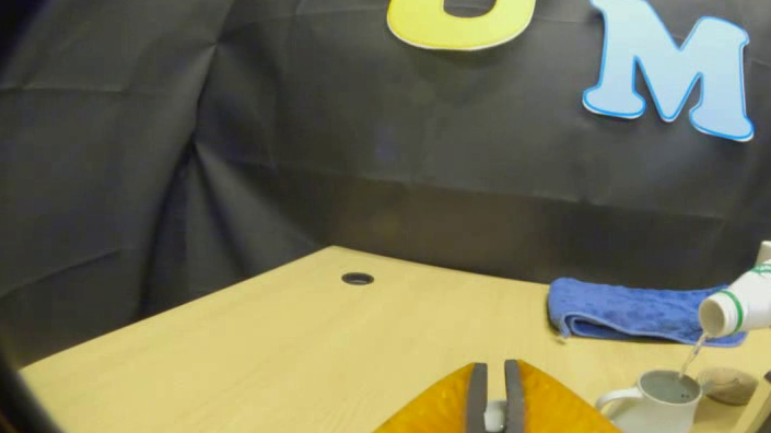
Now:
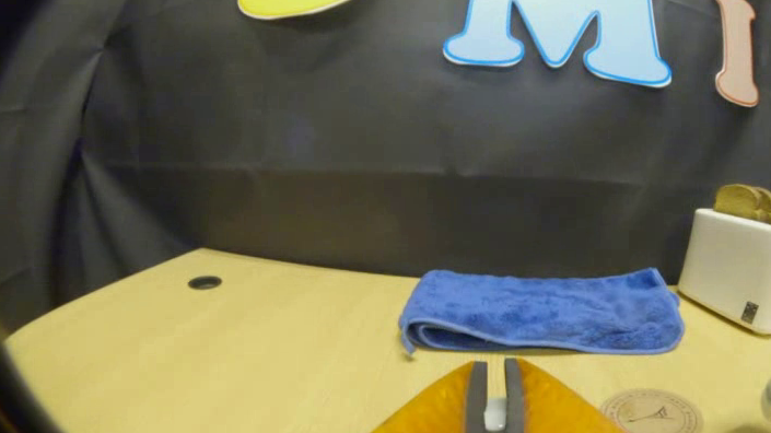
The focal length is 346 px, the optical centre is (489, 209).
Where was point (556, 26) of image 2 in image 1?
[669, 85]
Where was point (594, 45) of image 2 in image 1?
[698, 103]
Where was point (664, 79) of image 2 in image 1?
[748, 134]
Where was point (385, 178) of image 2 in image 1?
[528, 201]
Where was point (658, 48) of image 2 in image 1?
[745, 107]
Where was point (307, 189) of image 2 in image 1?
[458, 204]
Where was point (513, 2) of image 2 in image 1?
[636, 60]
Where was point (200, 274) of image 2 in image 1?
[351, 271]
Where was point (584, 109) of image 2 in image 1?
[686, 156]
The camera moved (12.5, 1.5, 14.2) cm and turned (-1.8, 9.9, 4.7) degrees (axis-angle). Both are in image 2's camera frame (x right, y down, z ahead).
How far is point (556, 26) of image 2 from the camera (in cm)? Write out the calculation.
Same point in image 1: (669, 85)
Lens distortion: too large to triangulate
Estimated depth ≈ 51.4 cm
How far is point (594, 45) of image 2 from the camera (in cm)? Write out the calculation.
Same point in image 1: (698, 103)
Lens distortion: too large to triangulate
Estimated depth ≈ 52.3 cm
